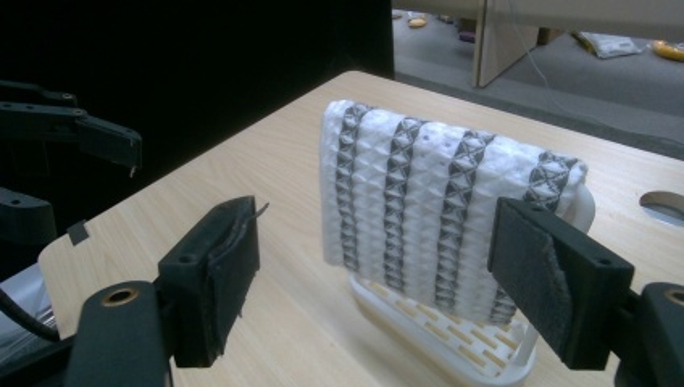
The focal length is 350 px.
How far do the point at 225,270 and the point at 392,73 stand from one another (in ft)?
5.264

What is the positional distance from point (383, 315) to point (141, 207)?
0.383 metres

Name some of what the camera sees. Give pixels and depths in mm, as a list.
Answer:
- towel (436, 200): 184 mm

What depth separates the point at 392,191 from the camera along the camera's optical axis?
0.199 metres

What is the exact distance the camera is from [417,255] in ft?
0.713

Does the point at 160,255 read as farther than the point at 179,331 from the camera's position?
Yes

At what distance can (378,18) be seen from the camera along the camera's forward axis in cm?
138.2

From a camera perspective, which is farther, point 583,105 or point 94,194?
point 583,105

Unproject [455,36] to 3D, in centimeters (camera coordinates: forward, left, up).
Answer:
(222.2, -72.7, 100.0)

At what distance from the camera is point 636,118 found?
1377 millimetres

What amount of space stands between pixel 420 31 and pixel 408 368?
2.486 meters

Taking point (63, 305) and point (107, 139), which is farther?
point (63, 305)

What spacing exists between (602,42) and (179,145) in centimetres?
207.7

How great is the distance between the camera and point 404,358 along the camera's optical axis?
0.947 feet

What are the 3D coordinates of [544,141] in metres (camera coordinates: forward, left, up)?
(0.453, -0.263, 0.068)

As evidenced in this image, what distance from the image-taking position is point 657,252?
31.7 centimetres

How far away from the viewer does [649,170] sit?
1.276 ft

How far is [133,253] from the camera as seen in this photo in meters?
0.432
